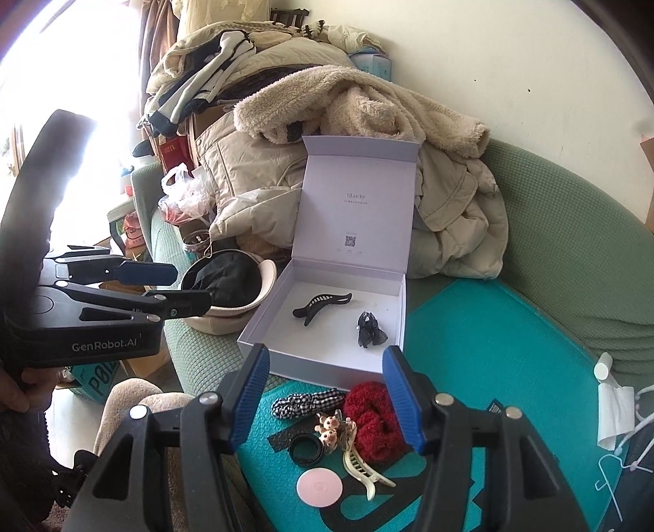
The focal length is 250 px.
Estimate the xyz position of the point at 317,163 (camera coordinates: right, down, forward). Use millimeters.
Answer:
(-21, -242, 484)

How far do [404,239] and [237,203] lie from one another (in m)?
0.332

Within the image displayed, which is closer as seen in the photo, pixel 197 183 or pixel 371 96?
pixel 371 96

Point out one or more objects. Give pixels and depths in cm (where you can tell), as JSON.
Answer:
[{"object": "checked scrunchie", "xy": [305, 401], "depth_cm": 28.6}, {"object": "white box", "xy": [262, 332], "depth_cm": 39.5}, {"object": "black bow", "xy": [370, 330], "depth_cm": 38.2}, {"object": "black ring", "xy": [307, 448]}, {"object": "red scrunchie", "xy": [374, 418], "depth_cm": 25.0}]

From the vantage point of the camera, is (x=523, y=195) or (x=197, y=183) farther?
(x=197, y=183)

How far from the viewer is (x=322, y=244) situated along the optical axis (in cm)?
48.2

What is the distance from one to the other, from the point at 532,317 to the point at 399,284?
1.104 feet

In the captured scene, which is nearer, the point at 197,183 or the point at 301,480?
the point at 301,480

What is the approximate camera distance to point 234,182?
49.9cm

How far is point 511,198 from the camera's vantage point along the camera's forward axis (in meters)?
0.466

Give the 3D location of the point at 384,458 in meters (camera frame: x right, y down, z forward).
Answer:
(0.064, 0.199, 0.221)

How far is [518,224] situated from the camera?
0.474 m

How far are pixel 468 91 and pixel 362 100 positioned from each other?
1.491 ft

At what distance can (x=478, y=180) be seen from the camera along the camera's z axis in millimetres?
472

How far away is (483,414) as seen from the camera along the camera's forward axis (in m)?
0.068

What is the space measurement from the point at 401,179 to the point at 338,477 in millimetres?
499

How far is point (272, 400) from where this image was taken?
0.312 meters

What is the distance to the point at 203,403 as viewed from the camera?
0.070 metres
